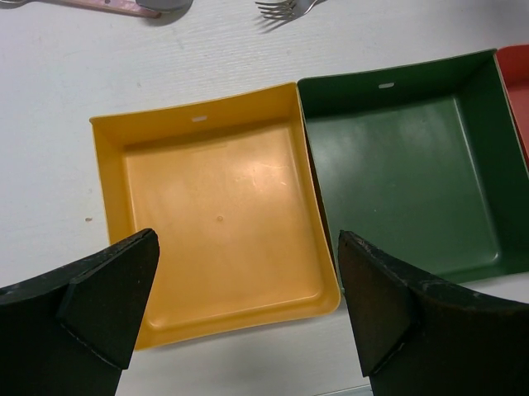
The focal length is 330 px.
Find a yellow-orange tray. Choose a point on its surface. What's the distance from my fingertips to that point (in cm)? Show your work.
Where the fingertips would meet: pixel (246, 237), depth ≈ 14.9 cm
Yellow-orange tray: pixel (212, 173), depth ≈ 33.4 cm
Ahead = object depth - fingertip depth = 33.4 - 14.9 = 18.5 cm
Right of the fingertips ≈ -4.2 cm
Down from the fingertips ≈ -4.5 cm
Total distance = √(ahead² + right² + down²) = √(18.5² + (-4.2)² + (-4.5)²) = 19.5 cm
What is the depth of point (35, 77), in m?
0.351
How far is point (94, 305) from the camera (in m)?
0.094
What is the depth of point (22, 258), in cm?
32.3
